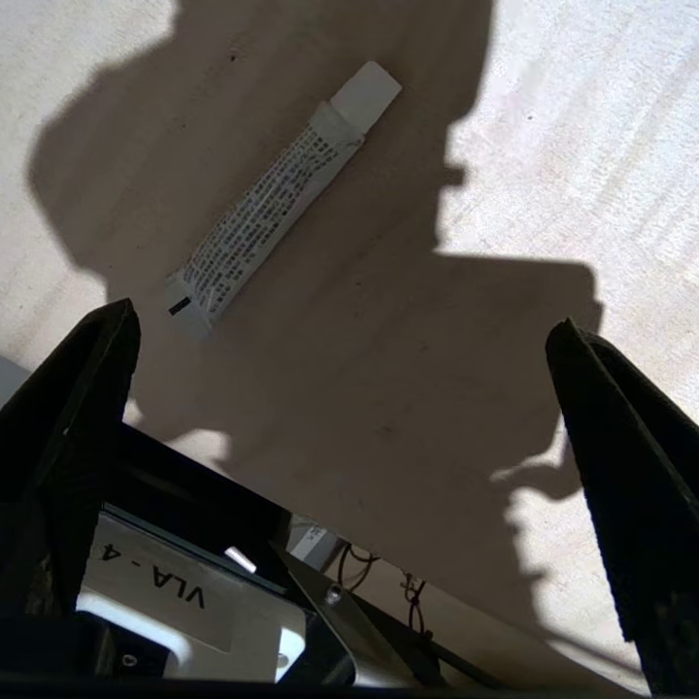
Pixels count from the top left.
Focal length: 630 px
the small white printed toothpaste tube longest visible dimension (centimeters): 8
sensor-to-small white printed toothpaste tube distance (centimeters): 14
